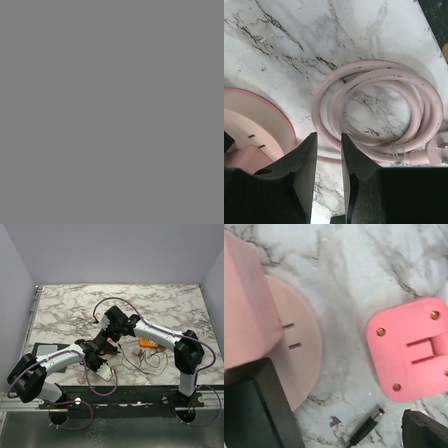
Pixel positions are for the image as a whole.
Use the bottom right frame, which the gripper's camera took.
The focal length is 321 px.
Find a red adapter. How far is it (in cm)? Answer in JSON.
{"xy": [413, 346], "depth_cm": 21.1}
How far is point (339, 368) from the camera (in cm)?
23.4
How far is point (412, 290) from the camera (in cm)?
22.0
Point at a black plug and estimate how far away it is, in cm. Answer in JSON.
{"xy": [256, 428], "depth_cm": 16.8}
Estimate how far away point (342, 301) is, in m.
0.222
